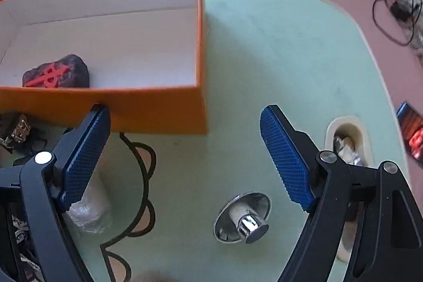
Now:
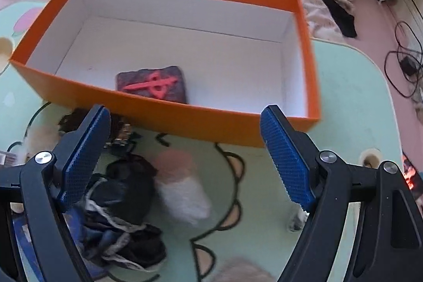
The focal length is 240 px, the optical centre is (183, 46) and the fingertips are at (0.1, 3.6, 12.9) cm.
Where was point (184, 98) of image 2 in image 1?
[75, 87]
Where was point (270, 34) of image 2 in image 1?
out of view
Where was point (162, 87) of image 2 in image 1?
[54, 78]
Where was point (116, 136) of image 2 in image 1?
[12, 133]
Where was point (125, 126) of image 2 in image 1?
[21, 122]
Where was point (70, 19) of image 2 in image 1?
out of view
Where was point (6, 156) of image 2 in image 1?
out of view
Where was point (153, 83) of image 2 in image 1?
[47, 76]
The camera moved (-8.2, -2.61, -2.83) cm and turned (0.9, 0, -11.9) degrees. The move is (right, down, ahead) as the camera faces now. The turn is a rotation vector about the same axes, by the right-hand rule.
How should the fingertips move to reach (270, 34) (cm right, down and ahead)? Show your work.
Same point in image 1: out of view, so can't triangulate
Estimated depth: about 24.4 cm
Right of the camera: about 9.3 cm
Down from the camera: about -1.3 cm
From the fingertips = (right, down, depth) - fingertips = (9.3, -1.3, 24.4) - (0.1, 3.6, 12.9) = (9.2, -4.9, 11.5) cm
Would closing now pinch that exact spot? no
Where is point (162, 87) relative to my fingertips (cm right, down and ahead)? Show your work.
Same point in image 1: (54, 78)
Lens distortion: too large to triangulate
Estimated depth: about 18.5 cm
Right of the camera = (x - centre x) * depth / focal length = (162 - 183) * 18.5 / 240 = -1.6 cm
Down from the camera = (y - centre y) * depth / focal length = (87 - 46) * 18.5 / 240 = 3.2 cm
From the fingertips = (right, down, depth) - fingertips = (-1.6, 3.2, 18.5) - (0.1, 3.6, 12.9) = (-1.7, -0.4, 5.6) cm
Would closing now pinch that exact spot? no
